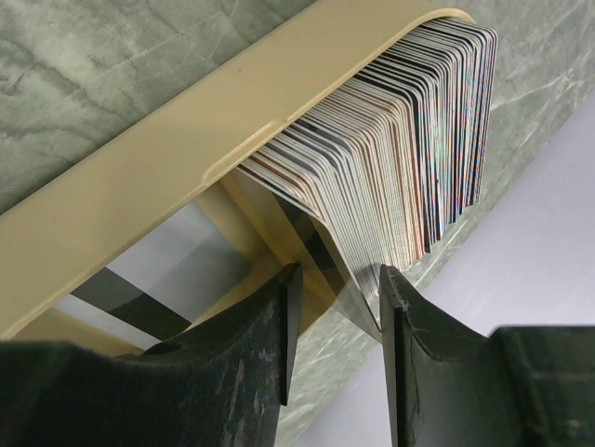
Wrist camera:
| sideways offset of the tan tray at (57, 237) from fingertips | Left: 6 centimeters |
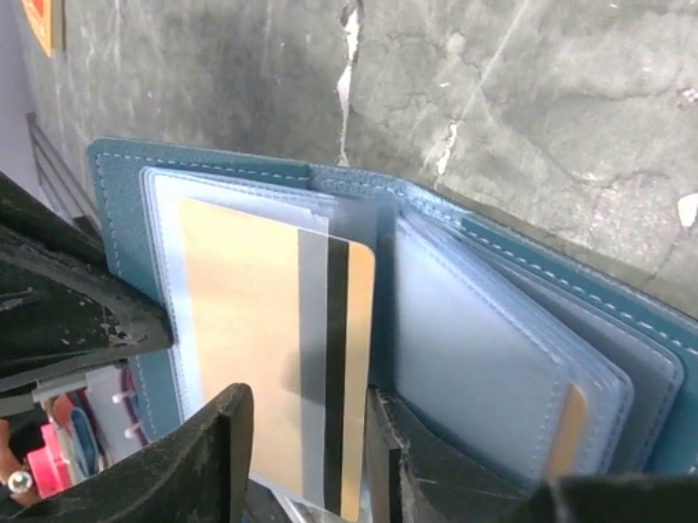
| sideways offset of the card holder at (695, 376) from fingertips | Right: 6 centimeters |
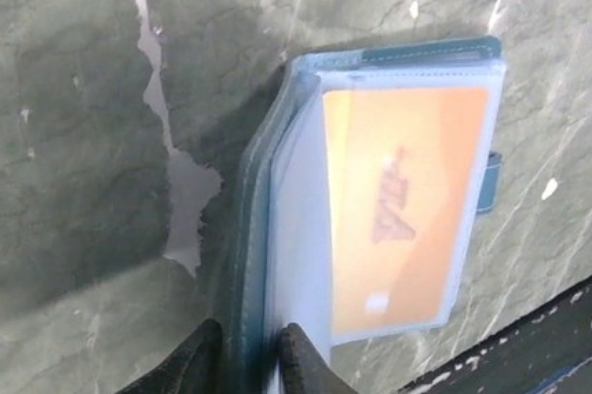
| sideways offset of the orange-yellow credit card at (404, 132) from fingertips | Right: 4 centimeters |
